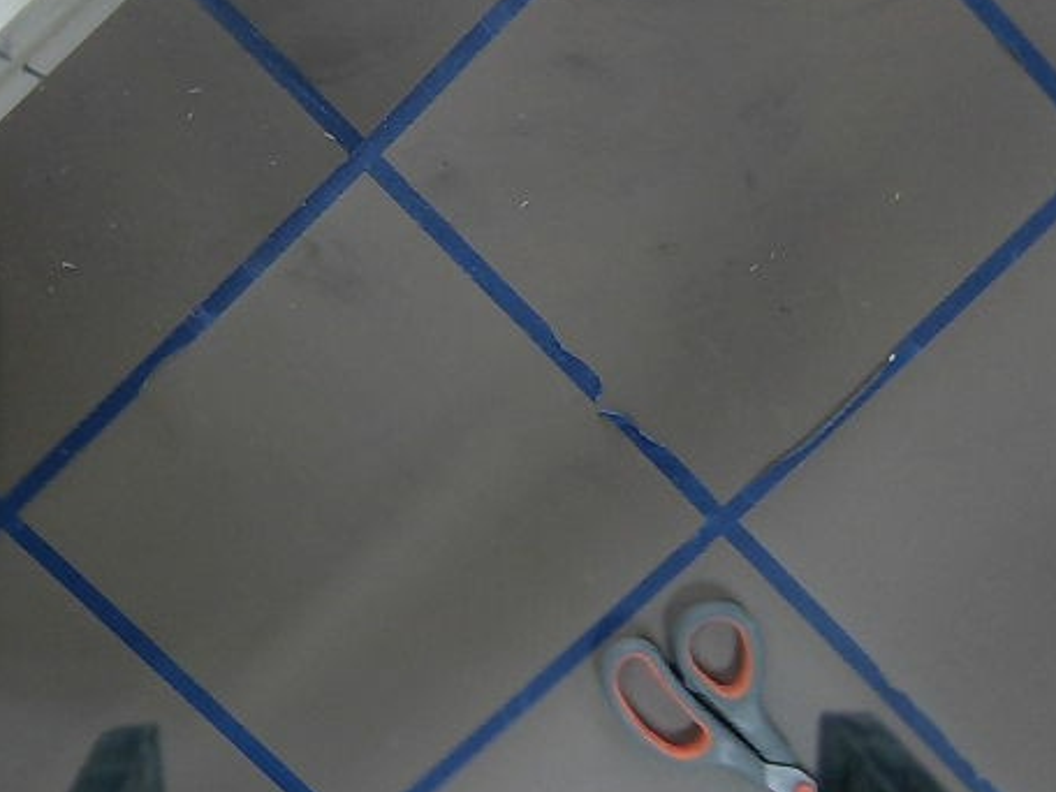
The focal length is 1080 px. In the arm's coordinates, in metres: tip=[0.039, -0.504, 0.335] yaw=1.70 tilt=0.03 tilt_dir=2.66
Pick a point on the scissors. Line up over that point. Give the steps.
Scissors: at (730, 730)
Where the gripper would land: (422, 424)
Error right in the image ≈ 0.145 m
Error up in the image ≈ -0.153 m
Image right, in the arm's axes = (cos(yaw), sin(yaw)) = (cos(1.70), sin(1.70)) = (-0.129, 0.992)
Image up, in the arm's axes = (-sin(yaw), cos(yaw)) = (-0.992, -0.129)
Move = error right × image right + error up × image up = 0.145 × (-0.129, 0.992) + (-0.153) × (-0.992, -0.129) = (0.133, 0.164) m
Target = tip + move = (0.039, -0.504) + (0.133, 0.164) = (0.172, -0.340) m
Length of the move = √(0.133² + 0.164²) = 0.211 m
Lined up to begin with (within 0.02 m)? 0.211 ≥ 0.02, so no
